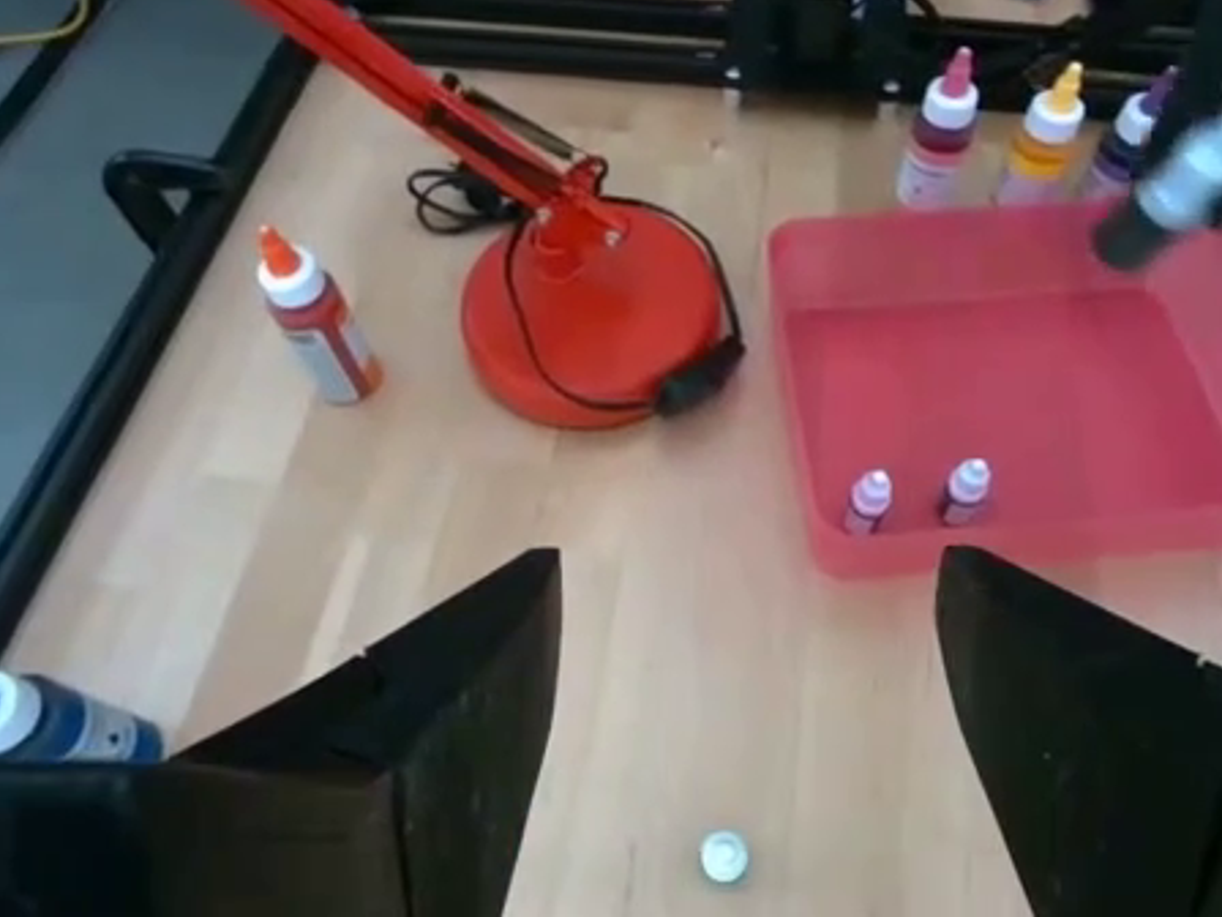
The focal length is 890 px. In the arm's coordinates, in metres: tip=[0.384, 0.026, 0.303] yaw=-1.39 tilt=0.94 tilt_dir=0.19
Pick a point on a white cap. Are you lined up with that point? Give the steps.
White cap: at (721, 847)
Going straight down, the gripper lands at: (715, 888)
Gap right in the picture ≈ 0.003 m
Gap up in the picture ≈ 0.015 m
Picture right, in the arm's axes = (cos(yaw), sin(yaw)) = (cos(-1.39), sin(-1.39)) = (0.180, -0.984)
Picture up, in the arm's axes = (-sin(yaw), cos(yaw)) = (0.984, 0.180)
Move = gap right · picture right + gap up · picture up = 0.003 · (0.180, -0.984) + 0.015 · (0.984, 0.180) = (0.015, 0.000) m
New position = tip + move = (0.384, 0.026) + (0.015, 0.000) = (0.399, 0.026) m
Distance to move = √(0.015² + 0.000²) = 0.015 m
Lined up (within 0.02 m)? 0.015 < 0.02, so yes
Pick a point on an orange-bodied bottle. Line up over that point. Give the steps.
Orange-bodied bottle: at (309, 312)
Going straight down, the gripper lands at: (715, 888)
Gap right in the picture ≈ -0.192 m
Gap up in the picture ≈ 0.244 m
Picture right, in the arm's axes = (cos(yaw), sin(yaw)) = (cos(-1.39), sin(-1.39)) = (0.180, -0.984)
Picture up, in the arm's axes = (-sin(yaw), cos(yaw)) = (0.984, 0.180)
Move = gap right · picture right + gap up · picture up = -0.192 · (0.180, -0.984) + 0.244 · (0.984, 0.180) = (0.206, 0.233) m
New position = tip + move = (0.384, 0.026) + (0.206, 0.233) = (0.590, 0.259) m
Distance to move = √(0.206² + 0.233²) = 0.311 m
Lined up before the move (within 0.02 m)? 0.311 ≥ 0.02, so no
